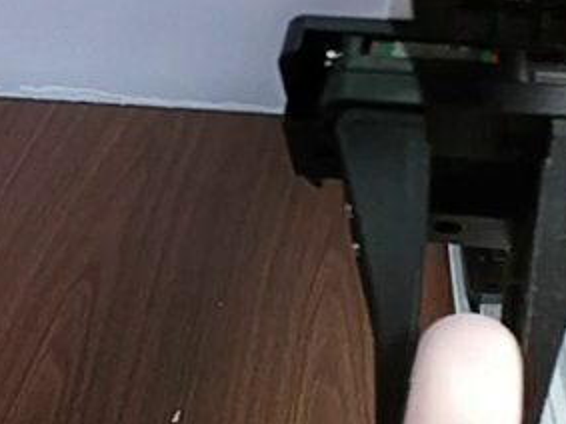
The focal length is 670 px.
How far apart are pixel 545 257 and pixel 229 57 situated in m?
0.625

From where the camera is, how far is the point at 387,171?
0.458ft

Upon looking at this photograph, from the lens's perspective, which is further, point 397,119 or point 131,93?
point 131,93

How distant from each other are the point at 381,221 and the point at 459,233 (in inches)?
2.21

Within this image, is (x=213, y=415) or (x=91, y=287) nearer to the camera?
(x=213, y=415)

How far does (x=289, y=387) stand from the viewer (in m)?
0.438

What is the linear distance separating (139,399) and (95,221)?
188 millimetres

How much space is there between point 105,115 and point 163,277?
25.2 centimetres

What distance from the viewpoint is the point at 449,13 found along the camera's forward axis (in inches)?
4.23

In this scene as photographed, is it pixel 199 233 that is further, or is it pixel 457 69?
pixel 199 233

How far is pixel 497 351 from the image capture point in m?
0.117

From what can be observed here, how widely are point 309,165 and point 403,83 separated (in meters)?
0.043

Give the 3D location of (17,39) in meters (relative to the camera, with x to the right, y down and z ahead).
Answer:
(-0.317, -0.197, 0.737)

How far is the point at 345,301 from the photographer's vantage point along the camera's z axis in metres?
0.496

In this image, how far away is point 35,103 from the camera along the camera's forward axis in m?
0.708

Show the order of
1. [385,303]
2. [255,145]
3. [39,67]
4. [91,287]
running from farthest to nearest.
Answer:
1. [39,67]
2. [255,145]
3. [91,287]
4. [385,303]

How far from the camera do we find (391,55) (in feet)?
0.488

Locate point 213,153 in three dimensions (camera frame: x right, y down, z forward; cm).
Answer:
(-6.7, -5.6, 63.9)

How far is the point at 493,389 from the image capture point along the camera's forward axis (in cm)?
11.0

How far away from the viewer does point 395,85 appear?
0.144 metres

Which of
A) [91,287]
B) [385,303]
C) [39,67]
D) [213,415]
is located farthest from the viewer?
[39,67]

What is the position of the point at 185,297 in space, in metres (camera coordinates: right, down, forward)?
(-0.073, 0.064, 0.499)

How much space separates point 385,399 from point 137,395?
0.327 m
